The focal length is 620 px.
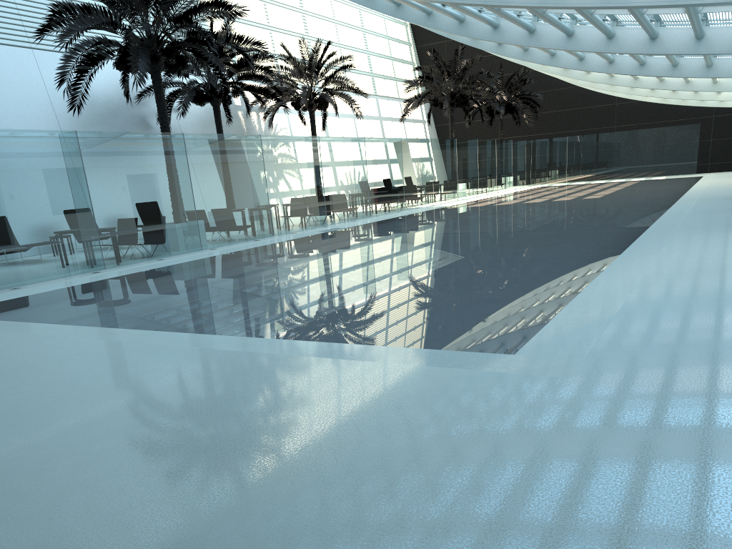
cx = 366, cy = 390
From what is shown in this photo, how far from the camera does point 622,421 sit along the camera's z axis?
11.3 ft

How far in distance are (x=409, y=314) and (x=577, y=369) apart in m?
2.64

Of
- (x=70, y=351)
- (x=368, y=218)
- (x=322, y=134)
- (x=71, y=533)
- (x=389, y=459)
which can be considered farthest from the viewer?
(x=322, y=134)

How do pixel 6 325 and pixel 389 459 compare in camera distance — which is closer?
pixel 389 459

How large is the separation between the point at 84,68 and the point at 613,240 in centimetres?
1262

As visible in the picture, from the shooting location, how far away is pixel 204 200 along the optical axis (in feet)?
49.2

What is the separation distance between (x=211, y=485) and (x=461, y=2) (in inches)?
413

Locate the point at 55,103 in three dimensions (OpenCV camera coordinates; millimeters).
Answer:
(-9323, -8620, 18707)

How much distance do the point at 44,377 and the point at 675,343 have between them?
16.7 ft

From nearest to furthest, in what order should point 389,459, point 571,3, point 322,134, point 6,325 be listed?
point 389,459, point 6,325, point 571,3, point 322,134

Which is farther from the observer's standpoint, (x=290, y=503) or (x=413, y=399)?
(x=413, y=399)

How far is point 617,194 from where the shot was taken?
23.7m

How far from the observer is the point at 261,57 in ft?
68.2

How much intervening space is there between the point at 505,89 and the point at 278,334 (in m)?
36.2

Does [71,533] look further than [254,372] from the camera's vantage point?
No

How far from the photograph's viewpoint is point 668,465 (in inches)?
115

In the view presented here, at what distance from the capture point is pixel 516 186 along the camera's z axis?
3660 centimetres

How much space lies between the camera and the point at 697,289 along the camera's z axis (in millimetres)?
6528

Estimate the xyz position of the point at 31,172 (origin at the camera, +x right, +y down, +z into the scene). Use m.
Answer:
(-6.04, -3.94, 11.26)

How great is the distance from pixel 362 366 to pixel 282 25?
1160 inches

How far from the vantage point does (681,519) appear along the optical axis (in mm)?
2488

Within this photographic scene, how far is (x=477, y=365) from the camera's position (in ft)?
15.4

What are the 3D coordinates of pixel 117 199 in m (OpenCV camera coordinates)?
(-5.14, -3.94, 12.89)
